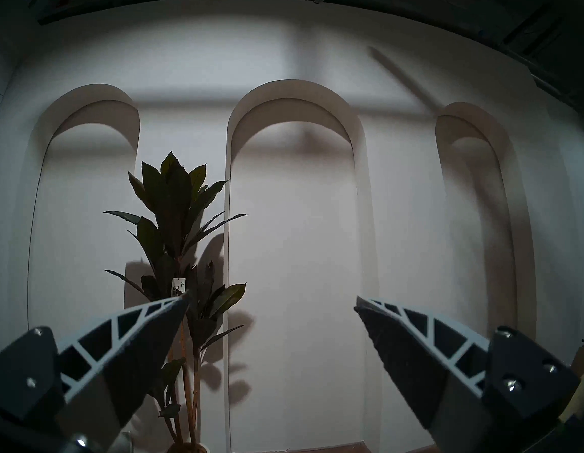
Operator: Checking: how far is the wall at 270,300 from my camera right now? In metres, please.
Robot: About 1.39 m
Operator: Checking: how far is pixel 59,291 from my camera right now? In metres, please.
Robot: About 1.20 m
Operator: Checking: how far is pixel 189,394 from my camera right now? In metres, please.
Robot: About 0.97 m
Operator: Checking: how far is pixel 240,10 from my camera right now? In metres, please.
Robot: About 1.50 m
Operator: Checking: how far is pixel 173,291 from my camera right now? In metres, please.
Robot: About 0.96 m
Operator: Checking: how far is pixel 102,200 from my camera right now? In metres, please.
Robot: About 1.33 m
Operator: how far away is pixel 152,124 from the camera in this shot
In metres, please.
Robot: About 1.27 m
